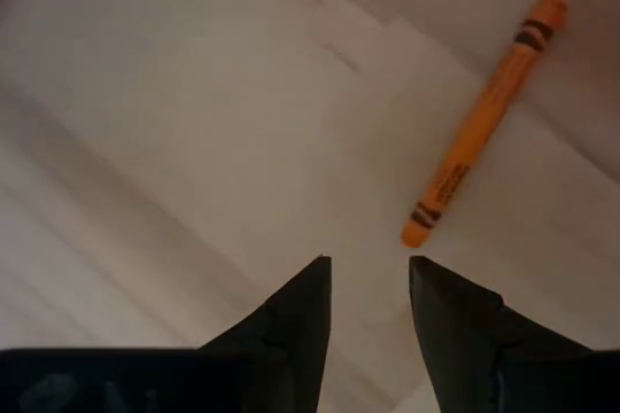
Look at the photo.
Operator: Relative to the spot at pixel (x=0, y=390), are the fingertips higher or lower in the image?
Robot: higher
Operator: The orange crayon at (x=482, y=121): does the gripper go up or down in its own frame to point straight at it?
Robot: up
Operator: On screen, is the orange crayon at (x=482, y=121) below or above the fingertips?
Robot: above
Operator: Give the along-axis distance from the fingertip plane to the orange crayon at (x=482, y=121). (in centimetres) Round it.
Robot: 2 cm
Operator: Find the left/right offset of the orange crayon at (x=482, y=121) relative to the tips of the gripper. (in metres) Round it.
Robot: 0.03 m right
